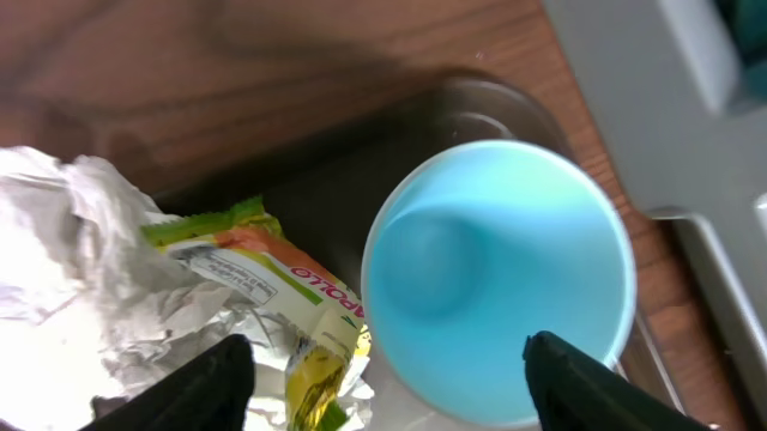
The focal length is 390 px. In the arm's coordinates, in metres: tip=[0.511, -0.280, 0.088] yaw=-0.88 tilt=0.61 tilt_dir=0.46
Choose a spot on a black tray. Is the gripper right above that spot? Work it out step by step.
Black tray: at (326, 180)
Going straight down, the gripper lands at: (381, 351)
Offset right in the picture ≈ -0.014 m
Offset up in the picture ≈ 0.062 m
Picture right, in the arm's axes = (cos(yaw), sin(yaw)) = (cos(-0.88), sin(-0.88)) = (0.637, -0.771)
Picture up, in the arm's axes = (-sin(yaw), cos(yaw)) = (0.771, 0.637)
Move = offset right · picture right + offset up · picture up = -0.014 · (0.637, -0.771) + 0.062 · (0.771, 0.637) = (0.039, 0.050) m
New position = tip + move = (0.511, -0.280) + (0.039, 0.050) = (0.550, -0.230) m
Length of the move = √(0.039² + 0.050²) = 0.063 m
Lined up (within 0.02 m)? 0.063 ≥ 0.02, so no
